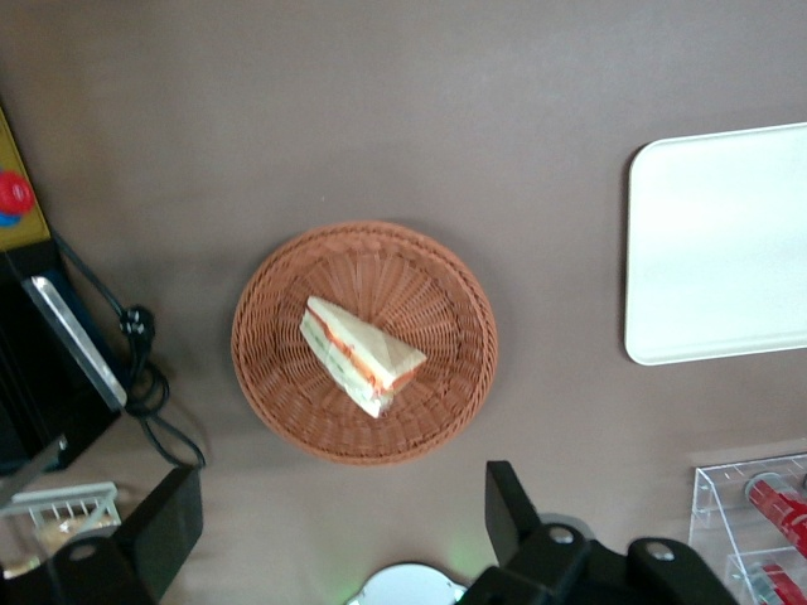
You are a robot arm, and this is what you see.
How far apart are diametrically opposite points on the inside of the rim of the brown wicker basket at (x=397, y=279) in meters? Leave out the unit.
0.27
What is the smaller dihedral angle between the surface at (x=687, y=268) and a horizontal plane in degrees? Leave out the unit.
1
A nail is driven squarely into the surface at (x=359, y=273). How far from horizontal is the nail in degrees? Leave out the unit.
87
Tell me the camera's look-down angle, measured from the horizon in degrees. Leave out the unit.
72
